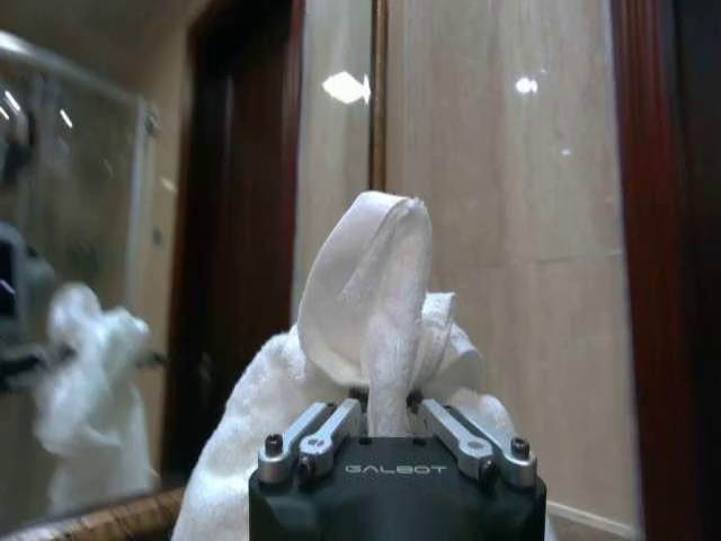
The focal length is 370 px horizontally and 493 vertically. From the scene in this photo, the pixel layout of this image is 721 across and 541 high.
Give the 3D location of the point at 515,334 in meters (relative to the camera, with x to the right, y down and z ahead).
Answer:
(0.258, 0.073, 0.625)

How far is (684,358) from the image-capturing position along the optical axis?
463mm

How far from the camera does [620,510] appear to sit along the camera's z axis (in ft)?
1.659

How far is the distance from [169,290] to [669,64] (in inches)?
62.11

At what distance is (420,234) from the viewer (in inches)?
7.86

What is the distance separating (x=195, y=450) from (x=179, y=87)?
119.1 centimetres

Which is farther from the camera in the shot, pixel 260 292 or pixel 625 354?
pixel 260 292

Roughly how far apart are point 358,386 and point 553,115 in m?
0.597

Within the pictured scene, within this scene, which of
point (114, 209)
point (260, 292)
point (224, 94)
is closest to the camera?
point (260, 292)

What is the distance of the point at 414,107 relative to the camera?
2.699ft

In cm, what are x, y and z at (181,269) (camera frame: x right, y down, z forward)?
(-70.4, -2.1, 142.1)

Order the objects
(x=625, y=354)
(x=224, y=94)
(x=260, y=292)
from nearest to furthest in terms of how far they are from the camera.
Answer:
(x=625, y=354) < (x=260, y=292) < (x=224, y=94)

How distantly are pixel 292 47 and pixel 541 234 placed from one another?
0.875 metres

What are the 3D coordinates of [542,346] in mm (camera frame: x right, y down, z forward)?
(289, 85, 595)

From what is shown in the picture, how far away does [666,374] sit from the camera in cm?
47.2

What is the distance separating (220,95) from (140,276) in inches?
29.10

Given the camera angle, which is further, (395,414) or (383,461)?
(395,414)

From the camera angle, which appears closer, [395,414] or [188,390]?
[395,414]

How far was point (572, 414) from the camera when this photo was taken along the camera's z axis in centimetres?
55.6

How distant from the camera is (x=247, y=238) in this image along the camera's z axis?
132.2 centimetres

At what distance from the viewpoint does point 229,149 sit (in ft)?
4.836

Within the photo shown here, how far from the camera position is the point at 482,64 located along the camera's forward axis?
2.370ft

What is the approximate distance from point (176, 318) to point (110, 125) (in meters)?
0.942
